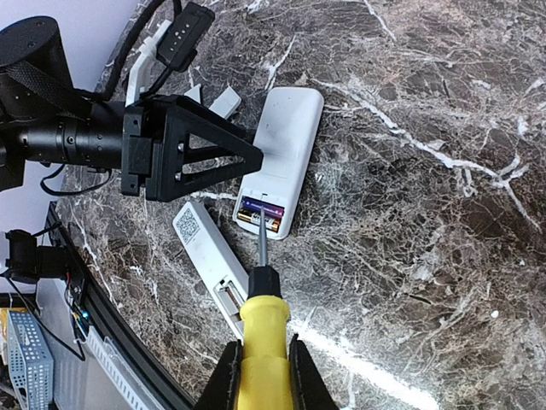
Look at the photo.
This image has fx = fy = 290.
<question>How far off is the surface at (x=302, y=109) from whoever took this picture?</question>
<answer>23.7 cm</answer>
<question>Depth reading at the surface at (x=413, y=175)?</question>
<answer>19.9 cm</answer>
<question>Between the surface at (x=127, y=257) and the surface at (x=482, y=88), how far is it?</question>
<answer>44.2 cm</answer>
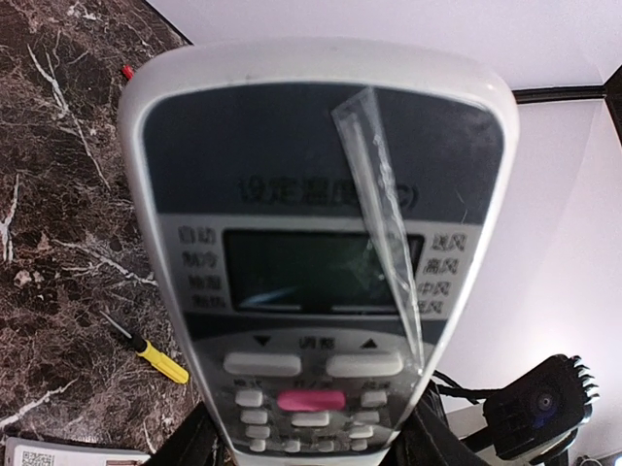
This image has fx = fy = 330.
<question>How far off is the surface at (x=283, y=413) from whoever took this picture?</question>
<answer>7.3 cm</answer>
<question>Depth reading at the surface at (x=565, y=426)?</question>
<answer>9.7 cm</answer>
<question>Between the surface at (x=283, y=413) and the surface at (x=514, y=251), how far is it?</question>
<answer>79.2 cm</answer>
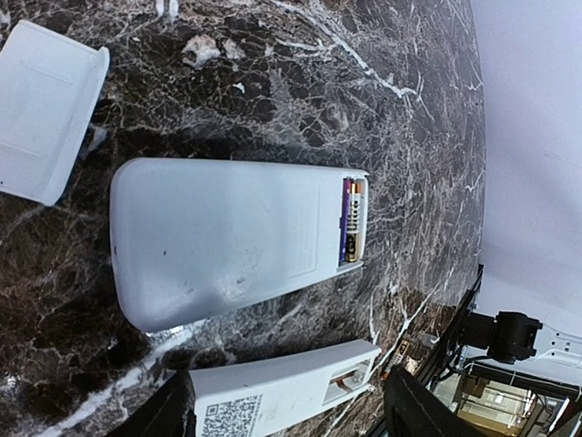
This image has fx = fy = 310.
<question>How far off is the surface at (x=305, y=301) from whoever took this picture?</question>
<answer>16.4 cm</answer>
<question>Depth reading at the surface at (x=210, y=151)?</question>
<answer>11.4 cm</answer>
<question>Between the surface at (x=305, y=301) and the surface at (x=76, y=138), how far is it?</question>
<answer>13.3 cm</answer>
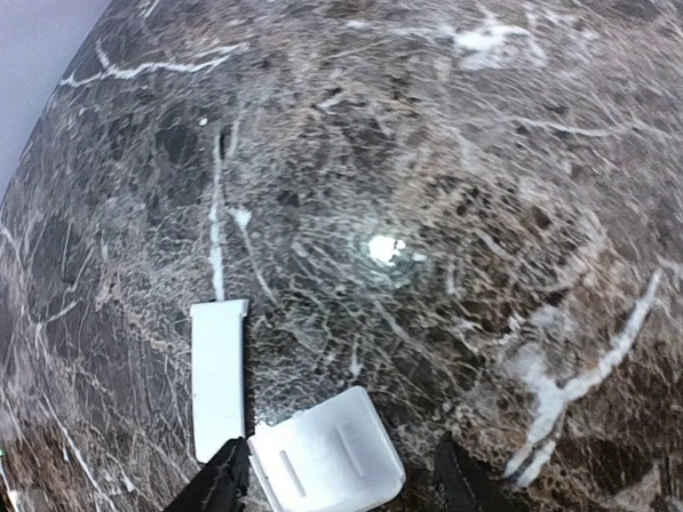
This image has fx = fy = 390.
<question>How far off is the surface at (x=48, y=330) from whoever took this picture?</question>
<answer>20.3 cm</answer>
<question>Depth reading at the surface at (x=489, y=433)?</question>
<answer>9.4 cm</answer>
<question>Between the surface at (x=87, y=289) and the surface at (x=489, y=433), how far is it?</question>
<answer>20.7 cm</answer>
